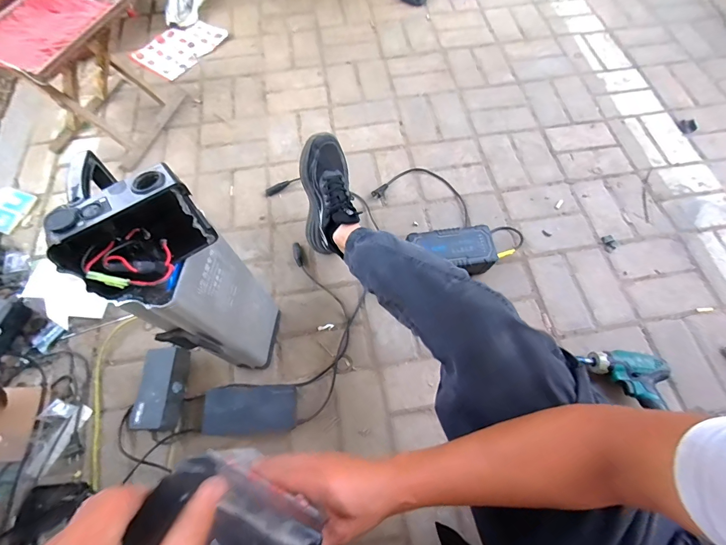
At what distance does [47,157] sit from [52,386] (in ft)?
2.15

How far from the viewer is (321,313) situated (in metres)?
0.80

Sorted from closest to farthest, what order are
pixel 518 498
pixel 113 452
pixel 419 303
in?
pixel 518 498, pixel 419 303, pixel 113 452

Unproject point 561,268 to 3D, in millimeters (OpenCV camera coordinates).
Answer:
(464, -9, 815)

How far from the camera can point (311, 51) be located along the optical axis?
1.16 meters

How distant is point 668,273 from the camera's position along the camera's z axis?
0.81m

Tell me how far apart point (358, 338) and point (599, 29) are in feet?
4.03

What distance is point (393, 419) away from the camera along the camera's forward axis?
0.70 m

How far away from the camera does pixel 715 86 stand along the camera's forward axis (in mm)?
994

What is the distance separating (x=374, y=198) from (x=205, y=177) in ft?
1.53

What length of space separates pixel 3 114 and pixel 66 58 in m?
0.56

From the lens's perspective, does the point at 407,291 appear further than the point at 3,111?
No

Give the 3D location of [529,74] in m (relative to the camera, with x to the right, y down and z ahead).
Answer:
(0.513, -0.611, 1.077)

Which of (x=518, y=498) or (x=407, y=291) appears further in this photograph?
(x=407, y=291)

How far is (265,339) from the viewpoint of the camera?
704mm

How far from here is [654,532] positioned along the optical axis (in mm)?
335

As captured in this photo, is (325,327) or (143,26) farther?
(143,26)

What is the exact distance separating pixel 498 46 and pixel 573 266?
77.8 cm

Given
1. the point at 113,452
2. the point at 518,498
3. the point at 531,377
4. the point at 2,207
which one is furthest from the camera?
the point at 2,207

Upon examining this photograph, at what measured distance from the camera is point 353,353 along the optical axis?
2.489 feet

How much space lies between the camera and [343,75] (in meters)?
1.12

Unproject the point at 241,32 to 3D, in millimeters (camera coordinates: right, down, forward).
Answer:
(-411, -813, 1182)

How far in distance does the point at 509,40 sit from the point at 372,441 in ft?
4.05
